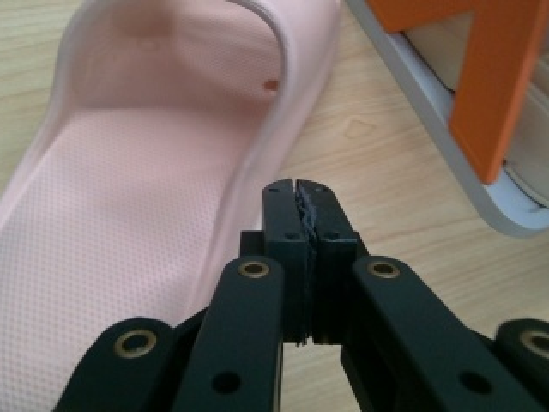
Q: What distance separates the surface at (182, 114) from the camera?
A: I'd say 17.6 centimeters.
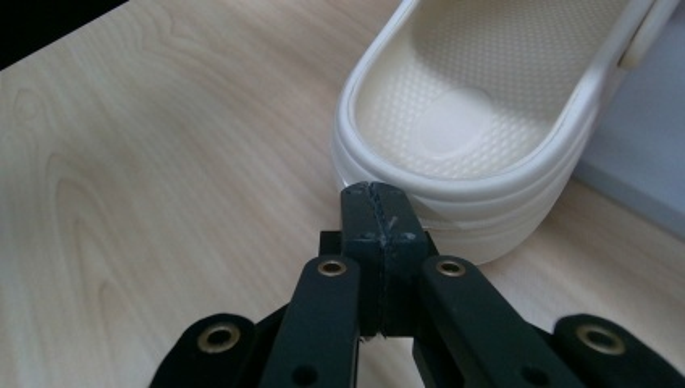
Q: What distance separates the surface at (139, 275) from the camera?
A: I'd say 17.2 centimeters.
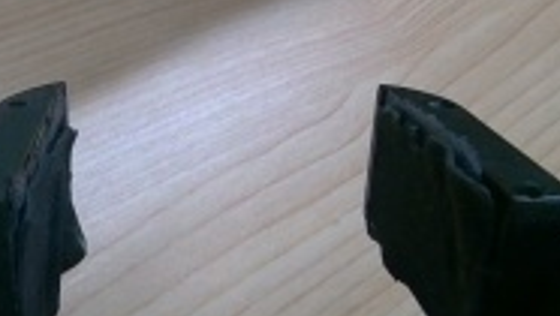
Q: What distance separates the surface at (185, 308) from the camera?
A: I'd say 16.1 centimeters.
